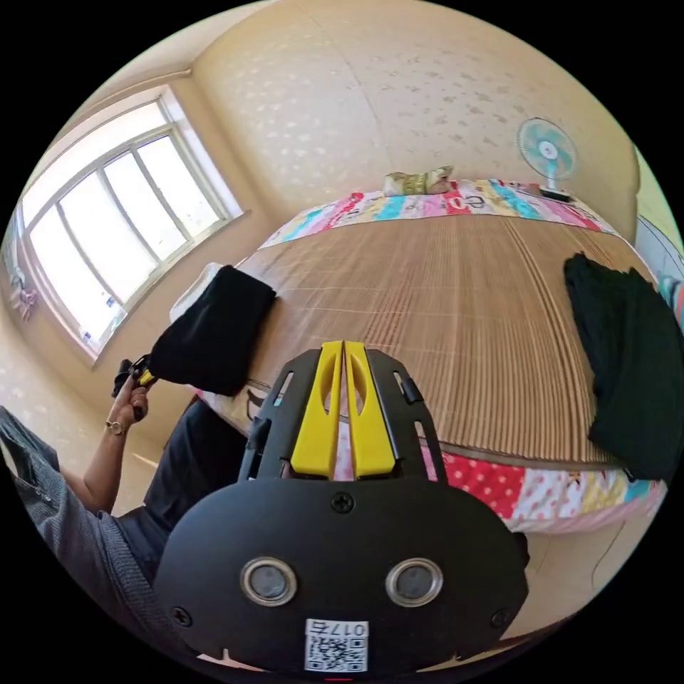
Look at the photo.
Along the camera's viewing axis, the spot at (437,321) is 13.4 in out.
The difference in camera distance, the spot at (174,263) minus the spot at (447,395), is 37.4 in.
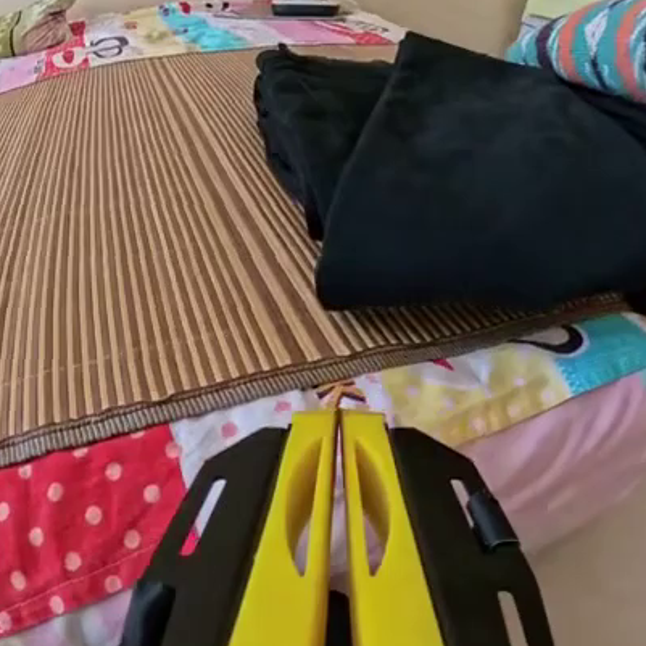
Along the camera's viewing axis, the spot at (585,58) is 13.1 in out.
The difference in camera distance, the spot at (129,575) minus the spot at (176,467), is -1.0 in.
